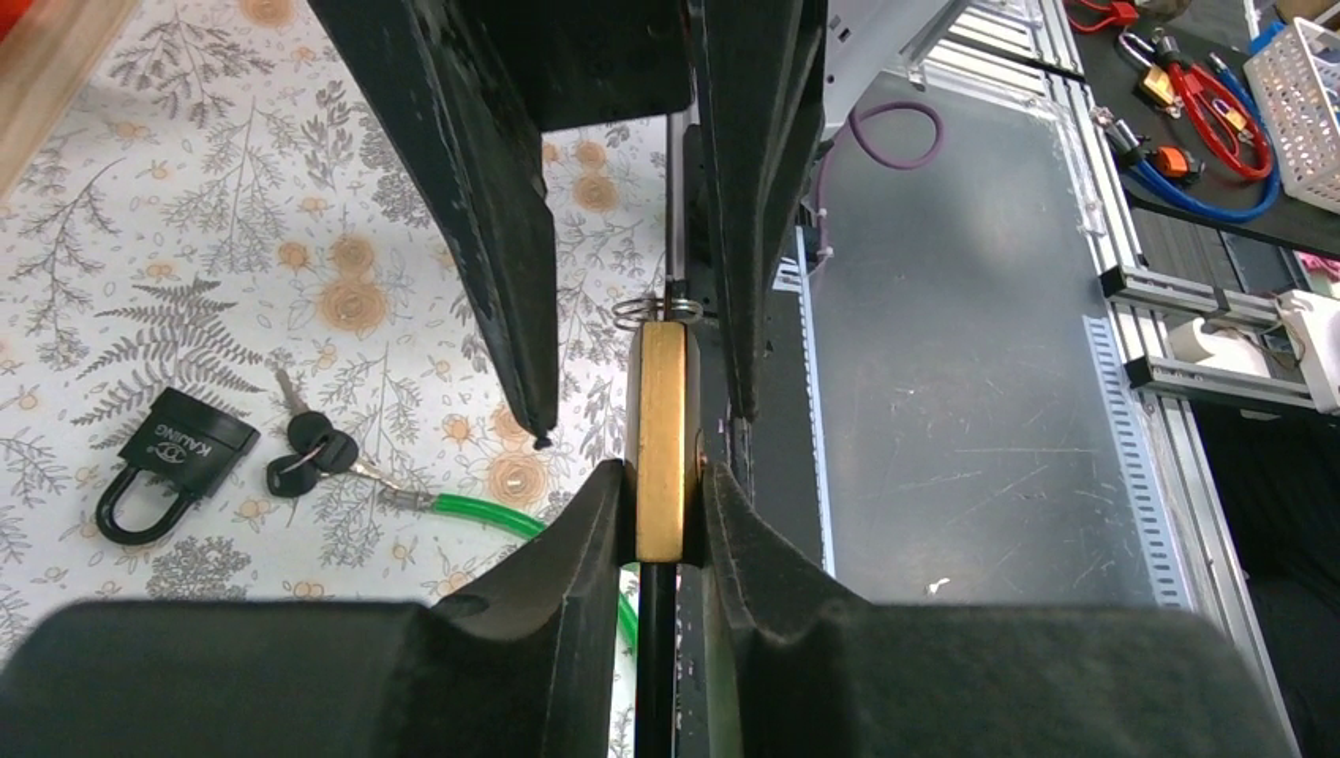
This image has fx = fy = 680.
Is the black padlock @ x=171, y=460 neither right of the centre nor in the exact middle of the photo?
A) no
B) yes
B
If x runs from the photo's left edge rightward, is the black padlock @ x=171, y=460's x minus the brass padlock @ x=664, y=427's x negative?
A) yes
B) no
A
